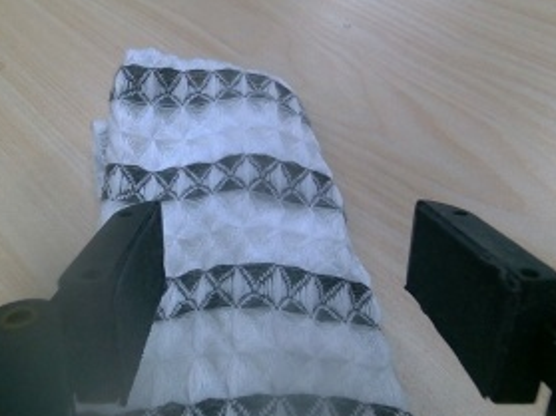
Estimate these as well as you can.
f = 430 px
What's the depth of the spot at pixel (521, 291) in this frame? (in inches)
2.6
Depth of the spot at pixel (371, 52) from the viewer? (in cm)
19.8
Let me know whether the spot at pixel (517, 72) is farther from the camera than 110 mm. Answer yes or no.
Yes
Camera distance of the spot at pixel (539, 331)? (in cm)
6.9
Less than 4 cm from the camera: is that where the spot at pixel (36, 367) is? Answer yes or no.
No
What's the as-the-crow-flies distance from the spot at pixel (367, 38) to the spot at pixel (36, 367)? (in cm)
19.4
